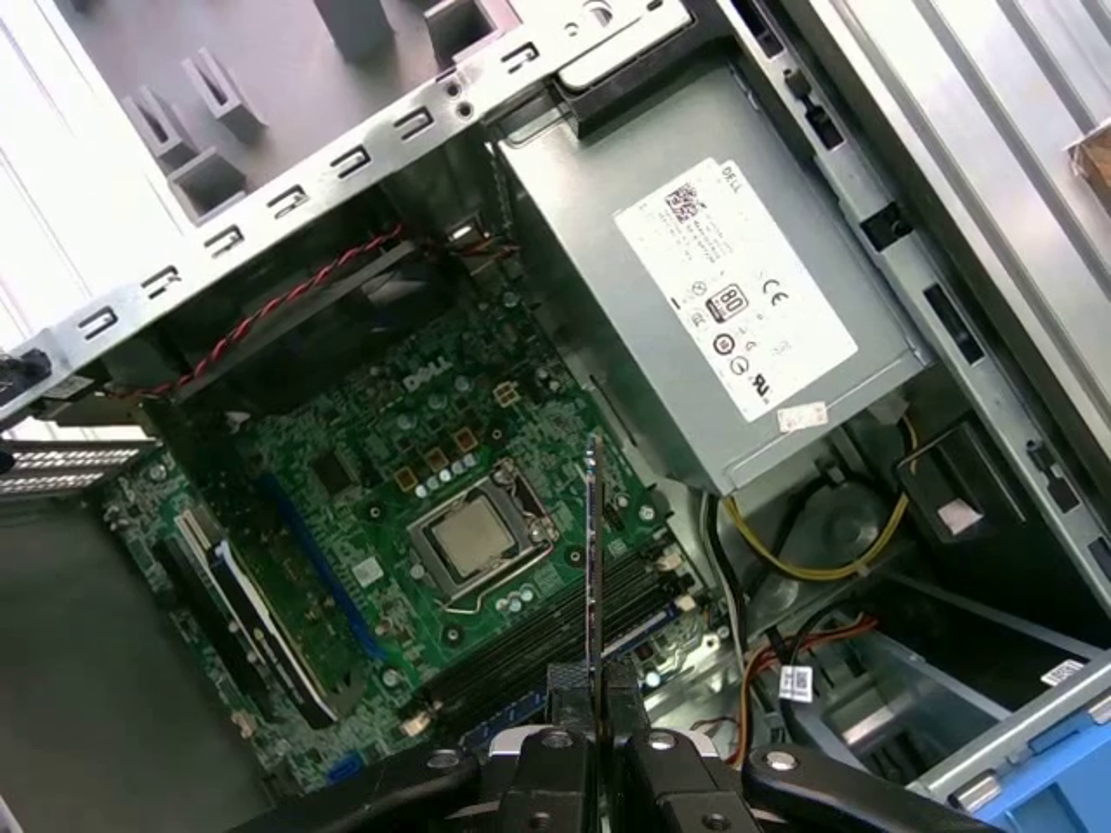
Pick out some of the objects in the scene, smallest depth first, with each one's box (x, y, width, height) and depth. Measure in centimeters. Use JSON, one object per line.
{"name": "yellow cable", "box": [724, 416, 194, 165], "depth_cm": 30.0}
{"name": "red wire", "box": [726, 616, 152, 149], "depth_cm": 32.9}
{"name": "blue plastic part", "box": [460, 691, 87, 59], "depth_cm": 33.8}
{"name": "blue plastic part", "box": [326, 751, 39, 33], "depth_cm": 34.6}
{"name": "blue plastic part", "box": [257, 474, 128, 187], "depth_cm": 35.2}
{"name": "green expansion card", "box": [102, 281, 601, 512], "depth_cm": 35.5}

